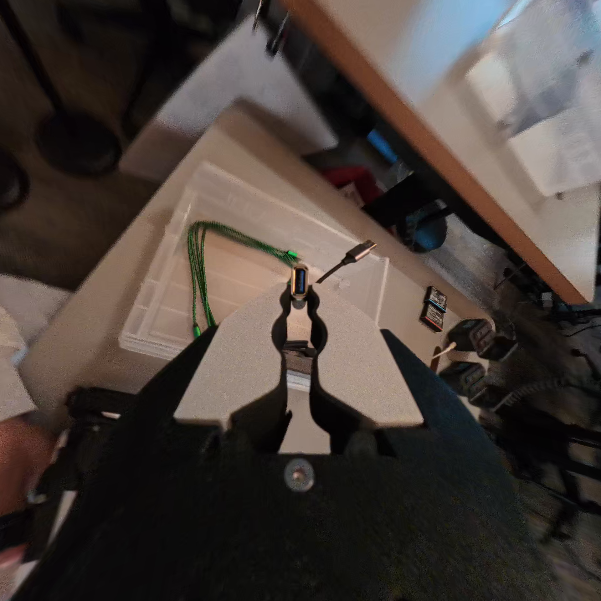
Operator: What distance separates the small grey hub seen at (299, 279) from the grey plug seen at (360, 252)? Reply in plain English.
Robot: Estimated: 105 mm.
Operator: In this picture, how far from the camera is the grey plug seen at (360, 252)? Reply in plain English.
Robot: It's 213 mm away.
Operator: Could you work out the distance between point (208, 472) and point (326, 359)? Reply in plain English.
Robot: Approximately 45 mm.
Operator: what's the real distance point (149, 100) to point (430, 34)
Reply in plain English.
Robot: Estimated: 1114 mm.
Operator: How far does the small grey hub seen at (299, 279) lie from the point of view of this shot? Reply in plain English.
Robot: I'd estimate 127 mm.
